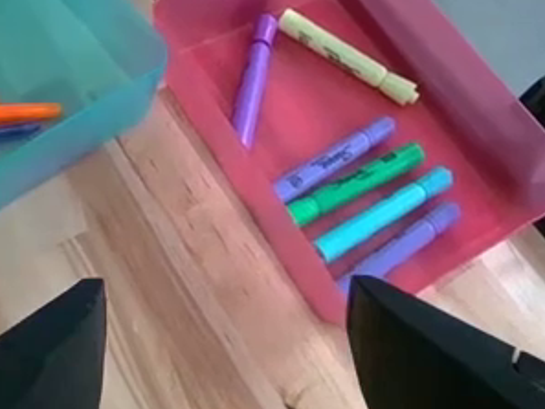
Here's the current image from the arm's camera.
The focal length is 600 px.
Which has the larger depth value, the spot at x=222, y=92 or the spot at x=158, y=378?
[A] the spot at x=158, y=378
[B] the spot at x=222, y=92
=> B
Which would the camera see as farther away: the spot at x=397, y=320 or the spot at x=184, y=37?
[A] the spot at x=184, y=37
[B] the spot at x=397, y=320
=> A
Depth estimate for the spot at x=265, y=312, please.
[A] 54.9cm
[B] 39.2cm
=> B
Depth estimate for the spot at x=338, y=276, please.
[A] 40.5cm
[B] 67.6cm
=> A
If I'm looking through this camera, how far away is the spot at x=191, y=178?
[A] 59.4cm
[B] 41.8cm
=> B
